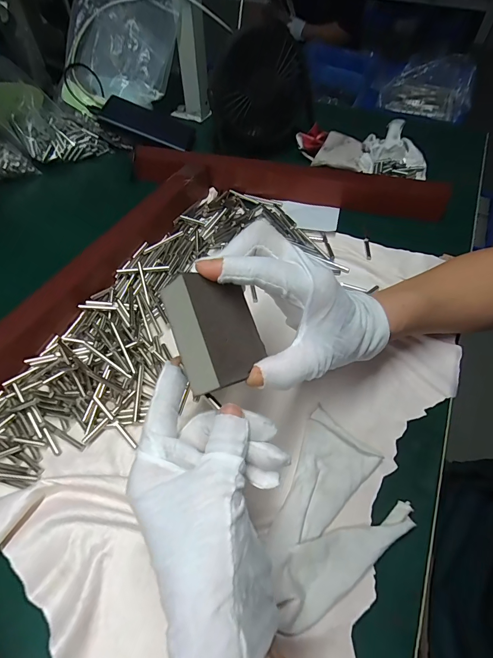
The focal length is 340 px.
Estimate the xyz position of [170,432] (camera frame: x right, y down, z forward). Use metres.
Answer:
(-0.042, 0.057, 0.191)

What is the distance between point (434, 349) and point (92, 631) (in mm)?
327

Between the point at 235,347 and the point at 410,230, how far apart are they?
0.329 metres

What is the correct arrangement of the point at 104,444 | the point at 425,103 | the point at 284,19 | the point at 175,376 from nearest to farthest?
1. the point at 175,376
2. the point at 104,444
3. the point at 425,103
4. the point at 284,19

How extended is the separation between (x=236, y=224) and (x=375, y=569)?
34.6cm

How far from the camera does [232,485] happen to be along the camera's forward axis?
0.161 metres

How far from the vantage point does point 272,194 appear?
1.432ft

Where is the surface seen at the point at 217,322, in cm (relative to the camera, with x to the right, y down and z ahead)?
(-1.7, -0.4, 19.9)

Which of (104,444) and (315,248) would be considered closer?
(104,444)

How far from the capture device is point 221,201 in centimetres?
42.6

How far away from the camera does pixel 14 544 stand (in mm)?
236

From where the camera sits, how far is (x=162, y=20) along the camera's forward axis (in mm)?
461

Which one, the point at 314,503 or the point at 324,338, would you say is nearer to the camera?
the point at 324,338

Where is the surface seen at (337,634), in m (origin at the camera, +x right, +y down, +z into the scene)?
(0.055, 0.182, 0.207)

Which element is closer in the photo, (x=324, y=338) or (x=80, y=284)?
(x=324, y=338)

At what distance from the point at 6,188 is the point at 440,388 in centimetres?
58.3

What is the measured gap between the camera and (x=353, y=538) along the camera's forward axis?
227 mm

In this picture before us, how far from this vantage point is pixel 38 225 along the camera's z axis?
0.501m

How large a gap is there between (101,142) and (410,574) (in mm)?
605

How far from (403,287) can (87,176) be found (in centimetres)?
46.5

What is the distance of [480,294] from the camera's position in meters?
0.274

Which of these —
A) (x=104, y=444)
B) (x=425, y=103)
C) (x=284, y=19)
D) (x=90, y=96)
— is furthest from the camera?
(x=284, y=19)

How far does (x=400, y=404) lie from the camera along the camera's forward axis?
28.5cm
